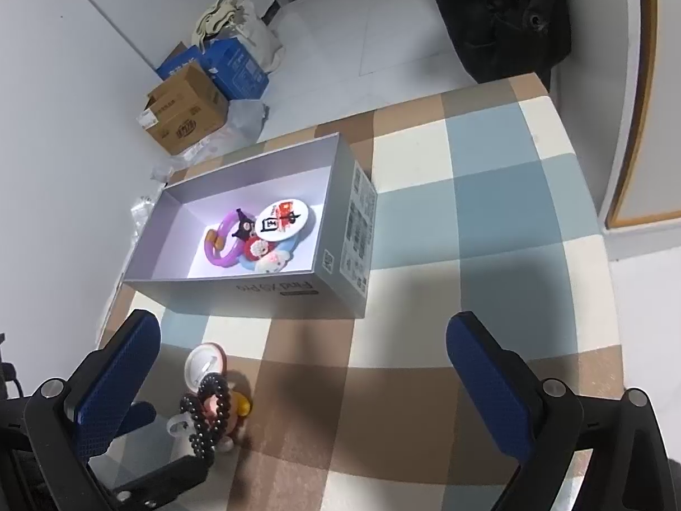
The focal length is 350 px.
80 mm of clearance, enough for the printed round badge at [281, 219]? yep
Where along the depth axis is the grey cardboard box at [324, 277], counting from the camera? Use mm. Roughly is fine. The distance between the camera and the grey cardboard box at [324, 277] comes out to 164 mm.
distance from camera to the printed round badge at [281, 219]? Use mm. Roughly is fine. From the viewpoint of this photo, the printed round badge at [281, 219] is 255 mm away.
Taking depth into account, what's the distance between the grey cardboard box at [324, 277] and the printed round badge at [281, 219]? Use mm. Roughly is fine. A straight line from the grey cardboard box at [324, 277] to the printed round badge at [281, 219] would be 98 mm long.
